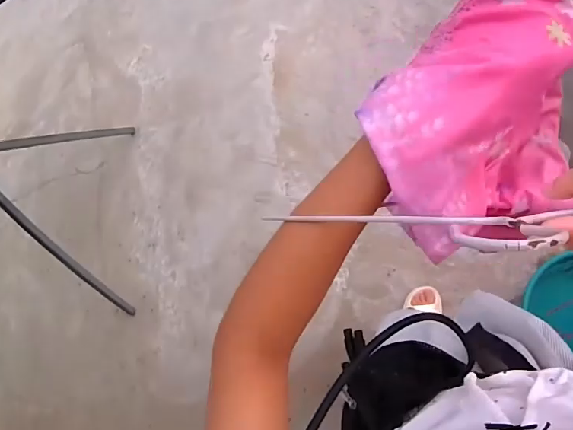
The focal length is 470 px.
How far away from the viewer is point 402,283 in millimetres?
1364

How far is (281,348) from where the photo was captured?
1.052ft

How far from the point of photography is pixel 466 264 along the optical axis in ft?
4.37

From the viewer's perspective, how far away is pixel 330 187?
0.33 meters

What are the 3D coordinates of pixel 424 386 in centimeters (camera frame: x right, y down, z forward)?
(13.8, 18.3, 45.7)

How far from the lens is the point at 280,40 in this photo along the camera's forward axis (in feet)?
5.32

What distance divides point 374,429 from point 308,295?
0.22 metres

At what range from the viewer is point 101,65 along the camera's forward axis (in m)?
1.97

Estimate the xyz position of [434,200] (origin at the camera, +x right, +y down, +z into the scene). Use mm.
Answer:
(98, -10, 301)

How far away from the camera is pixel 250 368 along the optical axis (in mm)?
305

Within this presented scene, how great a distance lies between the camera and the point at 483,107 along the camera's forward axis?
27.3 centimetres

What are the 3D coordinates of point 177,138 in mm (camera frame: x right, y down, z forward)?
(-411, -272, 1689)

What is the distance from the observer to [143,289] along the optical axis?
1.66 meters
